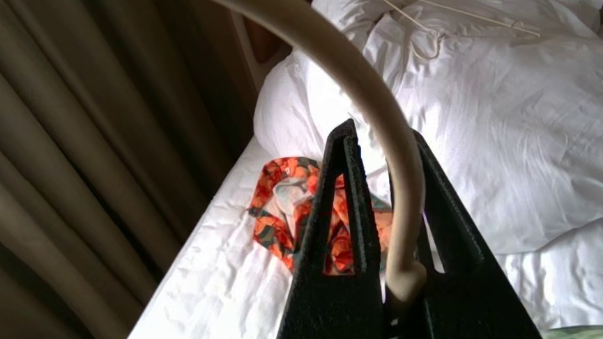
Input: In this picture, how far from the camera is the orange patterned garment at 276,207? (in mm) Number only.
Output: 1095
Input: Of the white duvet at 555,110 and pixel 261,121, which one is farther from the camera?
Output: pixel 261,121
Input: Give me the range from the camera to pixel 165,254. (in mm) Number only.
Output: 1790
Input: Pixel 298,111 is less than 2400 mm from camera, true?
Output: Yes
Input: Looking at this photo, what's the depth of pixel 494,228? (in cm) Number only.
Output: 81.4
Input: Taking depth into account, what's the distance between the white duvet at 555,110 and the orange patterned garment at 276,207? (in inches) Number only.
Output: 25.3
